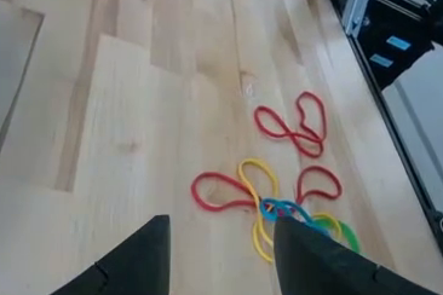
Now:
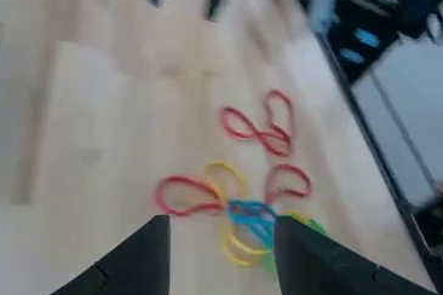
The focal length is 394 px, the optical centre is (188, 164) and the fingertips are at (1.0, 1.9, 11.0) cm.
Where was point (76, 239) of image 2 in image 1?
[115, 230]
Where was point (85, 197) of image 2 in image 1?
[123, 189]
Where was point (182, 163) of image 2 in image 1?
[216, 160]
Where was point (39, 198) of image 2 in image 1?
[79, 187]
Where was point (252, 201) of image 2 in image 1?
[283, 200]
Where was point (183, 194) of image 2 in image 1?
[217, 190]
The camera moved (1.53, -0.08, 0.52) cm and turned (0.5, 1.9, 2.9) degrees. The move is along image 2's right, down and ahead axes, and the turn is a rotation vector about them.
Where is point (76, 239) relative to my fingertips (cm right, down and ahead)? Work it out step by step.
Match in image 1: (115, 230)
Lens distortion: small
Corrected for the turn = (115, 230) rotated by (-0.5, -1.9, -2.9) degrees = (105, 238)
Shift in x = 105 - 76 = 29 px
Pixels from centre = 105 - 188 = -83 px
Depth = (focal length * move right - pixels from centre * move ahead) / shift = (394 * 1.53 - (-83) * 0.52) / 29 = (602.82 - (-43.16)) / 29 = 645.98 / 29 = 22.3 cm
Right of the camera = (x - centre x) * depth / focal length = (76 - 188) * 22.3 / 394 = -6.3 cm
Down from the camera = (y - centre y) * depth / focal length = (239 - 164) * 22.3 / 394 = 4.2 cm
Offset = (right, down, depth) - fingertips = (-6.3, 4.2, 22.3) - (1.0, 1.9, 11.0) = (-7.3, 2.3, 11.3) cm
Between the fingers? no
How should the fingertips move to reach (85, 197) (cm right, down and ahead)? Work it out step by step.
Match in image 1: (123, 189)
Lens distortion: small
Corrected for the turn = (123, 189) rotated by (-0.5, -1.9, -2.9) degrees = (111, 196)
Shift in x = 111 - 85 = 26 px
Pixels from centre = 111 - 188 = -77 px
Depth = (focal length * move right - pixels from centre * move ahead) / shift = (394 * 1.53 - (-77) * 0.52) / 26 = (602.82 - (-40.04)) / 26 = 642.86 / 26 = 24.7 cm
Right of the camera = (x - centre x) * depth / focal length = (85 - 188) * 24.7 / 394 = -6.5 cm
Down from the camera = (y - centre y) * depth / focal length = (197 - 164) * 24.7 / 394 = 2.1 cm
Offset = (right, down, depth) - fingertips = (-6.5, 2.1, 24.7) - (1.0, 1.9, 11.0) = (-7.5, 0.2, 13.7) cm
Between the fingers? no
